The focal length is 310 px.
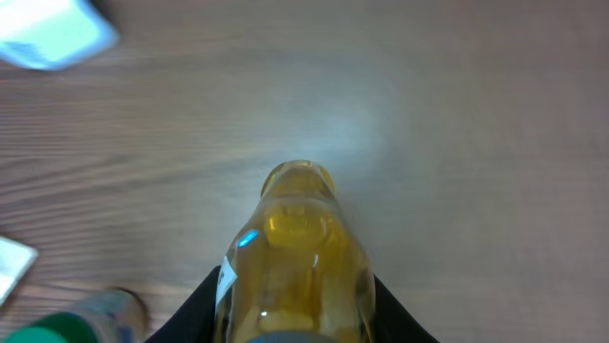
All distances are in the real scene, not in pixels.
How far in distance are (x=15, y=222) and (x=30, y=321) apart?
9.7cm

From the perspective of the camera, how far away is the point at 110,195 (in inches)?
11.72

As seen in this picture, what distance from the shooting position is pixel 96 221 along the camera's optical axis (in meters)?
0.30

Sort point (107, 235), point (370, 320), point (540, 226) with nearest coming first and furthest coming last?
point (370, 320), point (540, 226), point (107, 235)

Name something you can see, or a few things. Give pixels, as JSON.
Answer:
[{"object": "translucent yellow bottle", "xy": [300, 242]}]

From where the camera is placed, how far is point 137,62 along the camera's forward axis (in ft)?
1.00

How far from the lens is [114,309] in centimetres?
25.0

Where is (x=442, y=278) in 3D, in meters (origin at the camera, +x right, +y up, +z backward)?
(0.122, -0.094, -0.267)

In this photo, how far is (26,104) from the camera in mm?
312

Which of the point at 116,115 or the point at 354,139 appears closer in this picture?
the point at 354,139

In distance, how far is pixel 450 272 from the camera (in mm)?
267

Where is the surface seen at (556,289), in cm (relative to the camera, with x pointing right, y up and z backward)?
(21.5, -10.1, -25.9)

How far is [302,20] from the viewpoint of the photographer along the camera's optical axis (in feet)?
0.97

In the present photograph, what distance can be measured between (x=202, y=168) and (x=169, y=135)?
1.80 inches

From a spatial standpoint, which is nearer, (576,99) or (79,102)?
(576,99)

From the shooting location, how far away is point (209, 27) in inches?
11.89

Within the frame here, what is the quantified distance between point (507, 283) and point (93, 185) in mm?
391

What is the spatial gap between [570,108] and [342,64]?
0.669ft
